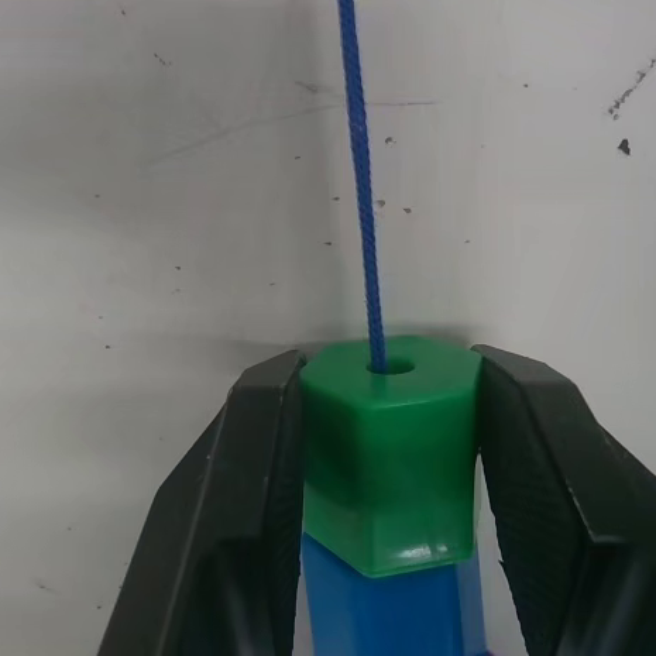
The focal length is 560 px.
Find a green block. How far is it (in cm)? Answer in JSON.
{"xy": [391, 450], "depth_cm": 8.1}
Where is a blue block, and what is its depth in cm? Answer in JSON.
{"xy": [426, 612], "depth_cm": 9.2}
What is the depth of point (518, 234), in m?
0.102
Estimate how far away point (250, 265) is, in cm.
10.2
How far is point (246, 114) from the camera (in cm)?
9.5
